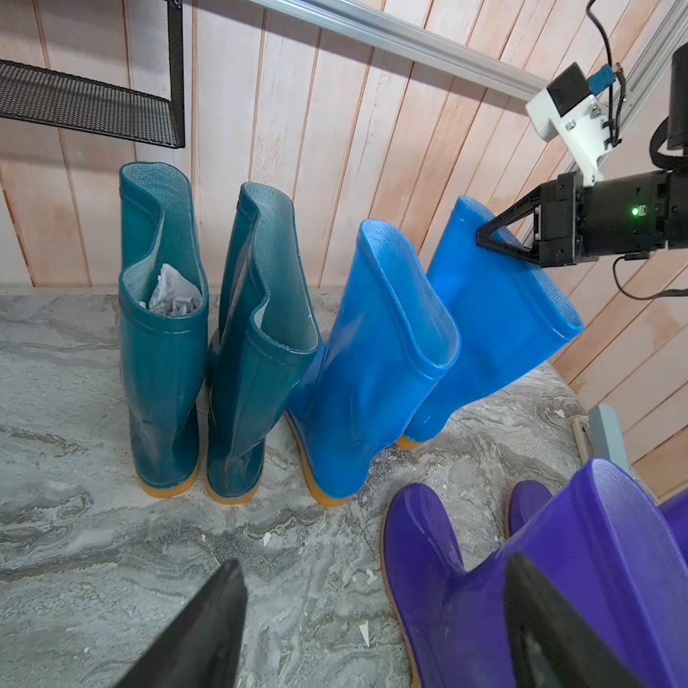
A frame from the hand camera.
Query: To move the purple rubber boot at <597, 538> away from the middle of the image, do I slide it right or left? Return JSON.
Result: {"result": "right"}
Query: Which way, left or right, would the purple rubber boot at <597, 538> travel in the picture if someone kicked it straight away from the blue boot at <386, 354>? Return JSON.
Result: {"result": "right"}
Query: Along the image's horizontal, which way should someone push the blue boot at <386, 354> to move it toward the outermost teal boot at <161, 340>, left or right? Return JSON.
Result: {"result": "left"}
